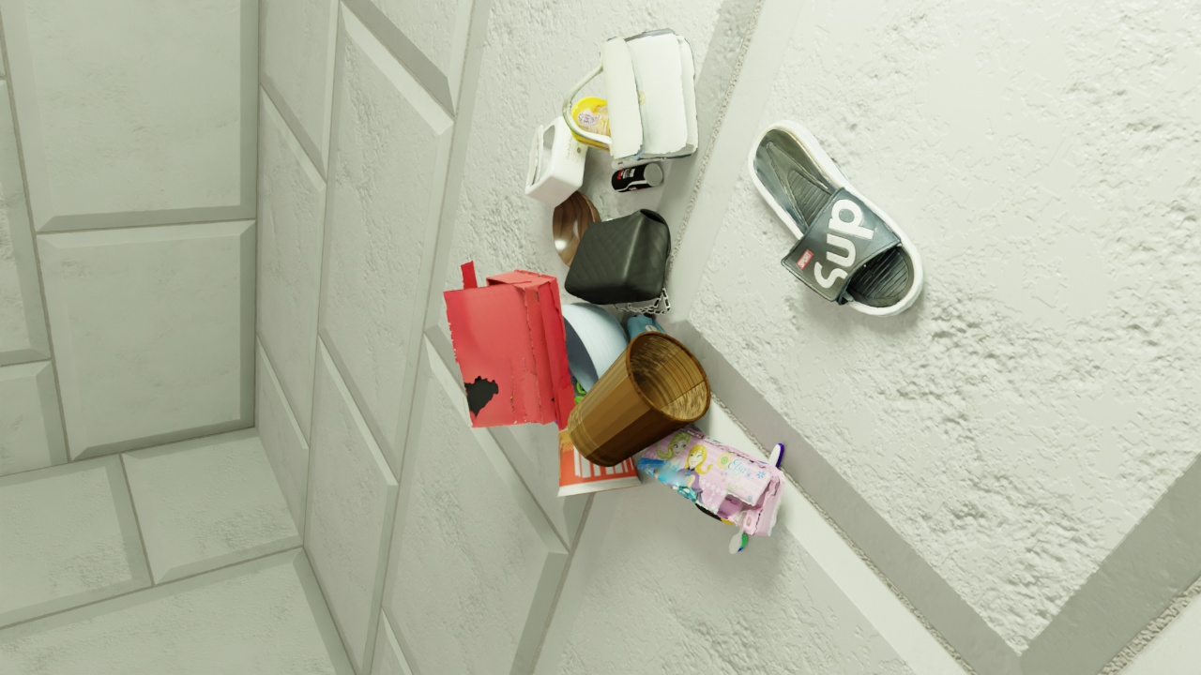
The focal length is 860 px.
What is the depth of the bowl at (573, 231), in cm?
129.8
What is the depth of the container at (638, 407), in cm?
114.5
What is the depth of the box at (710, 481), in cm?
109.3
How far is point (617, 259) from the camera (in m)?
1.128
